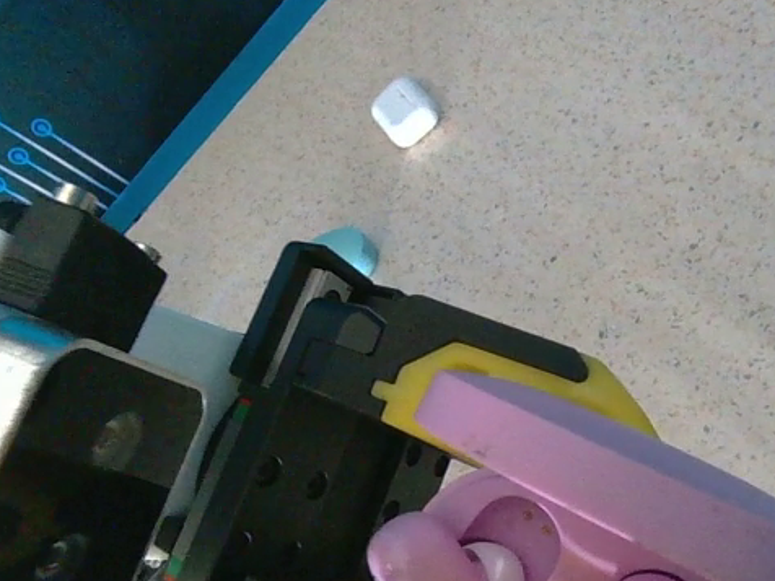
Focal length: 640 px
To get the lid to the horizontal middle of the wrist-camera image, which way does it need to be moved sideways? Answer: left
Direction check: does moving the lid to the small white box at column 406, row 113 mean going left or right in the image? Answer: left
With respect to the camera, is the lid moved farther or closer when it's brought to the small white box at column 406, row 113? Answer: farther
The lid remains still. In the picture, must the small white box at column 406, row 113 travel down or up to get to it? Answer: down
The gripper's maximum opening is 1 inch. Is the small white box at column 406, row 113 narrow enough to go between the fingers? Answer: no
